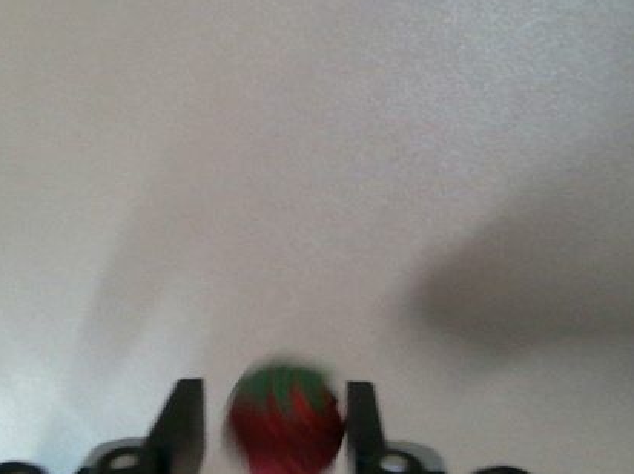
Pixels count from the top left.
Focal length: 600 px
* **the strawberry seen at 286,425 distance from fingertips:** 0.021 m
